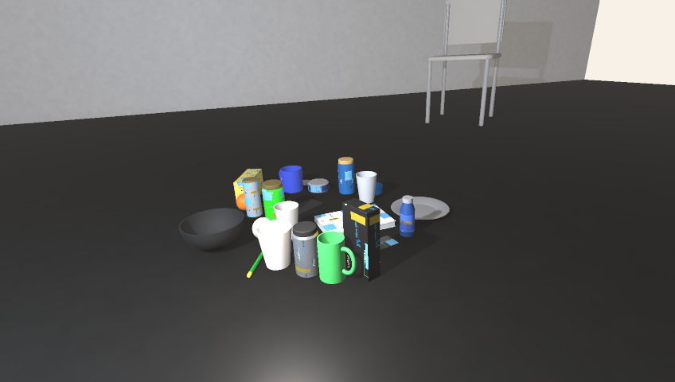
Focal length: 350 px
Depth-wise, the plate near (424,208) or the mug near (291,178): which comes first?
plate
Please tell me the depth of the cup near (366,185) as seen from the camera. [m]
1.25
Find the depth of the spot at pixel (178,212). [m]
1.28
